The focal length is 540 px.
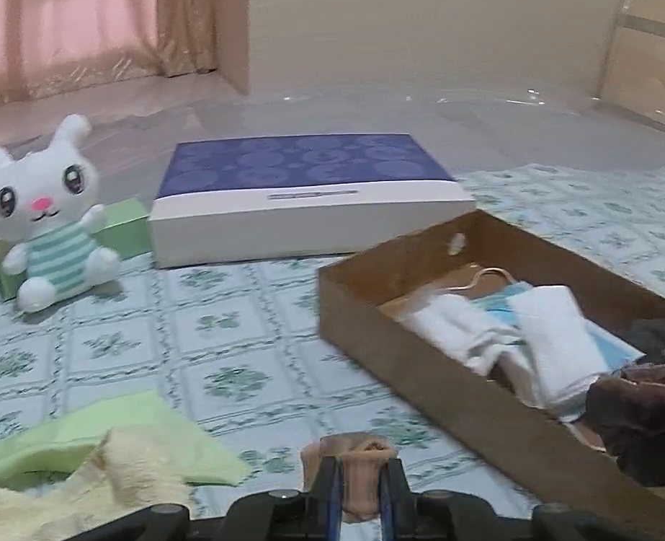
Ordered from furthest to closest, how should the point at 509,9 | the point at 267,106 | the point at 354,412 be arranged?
the point at 509,9, the point at 267,106, the point at 354,412

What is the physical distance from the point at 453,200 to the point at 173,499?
43.9cm

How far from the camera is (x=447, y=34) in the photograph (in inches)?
56.25

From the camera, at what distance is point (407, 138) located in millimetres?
796

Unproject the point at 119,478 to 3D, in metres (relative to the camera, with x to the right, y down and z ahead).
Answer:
(-0.120, 0.112, 0.266)

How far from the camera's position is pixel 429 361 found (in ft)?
1.161

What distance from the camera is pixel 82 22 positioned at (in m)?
1.703

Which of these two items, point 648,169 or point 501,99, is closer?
point 648,169

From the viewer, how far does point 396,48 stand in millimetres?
1405

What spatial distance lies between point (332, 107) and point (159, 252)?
0.771 meters

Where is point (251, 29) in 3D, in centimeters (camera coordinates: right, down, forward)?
(-21.1, -61.6, 126.5)

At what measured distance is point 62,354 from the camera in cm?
43.1

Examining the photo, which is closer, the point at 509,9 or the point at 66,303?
the point at 66,303

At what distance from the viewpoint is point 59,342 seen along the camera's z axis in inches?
17.56

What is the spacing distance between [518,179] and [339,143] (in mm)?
291

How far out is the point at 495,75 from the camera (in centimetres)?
153.8

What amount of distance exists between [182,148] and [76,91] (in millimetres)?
1357

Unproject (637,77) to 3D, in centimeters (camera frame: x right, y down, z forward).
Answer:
(100.0, -68.1, 151.6)

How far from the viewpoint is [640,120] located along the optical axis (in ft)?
4.768

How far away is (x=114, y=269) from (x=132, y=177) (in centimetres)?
35.2

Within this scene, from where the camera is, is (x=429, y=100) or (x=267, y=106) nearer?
(x=267, y=106)

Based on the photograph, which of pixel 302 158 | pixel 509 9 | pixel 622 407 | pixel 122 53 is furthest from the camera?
pixel 122 53
